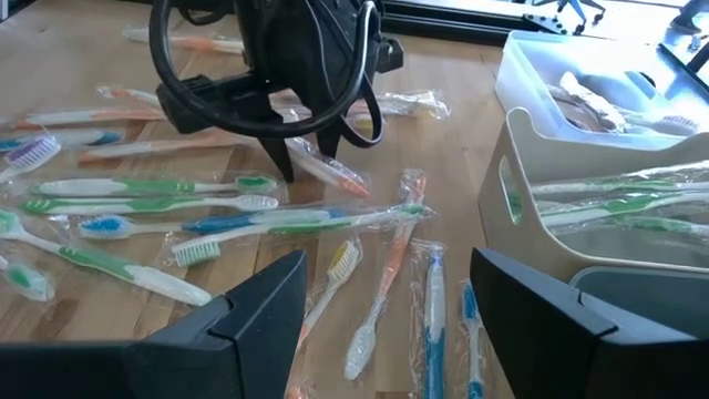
### What's the approach-axis offset to the beige bin at pixel <545, 160> from the fingertips, in inches? No need to be exact. Digits only.
8

### How far should the hand move laterally to line up with the beige bin at pixel <545, 160>, in inches? No need to be exact. Digits only. Count right as positive.
6

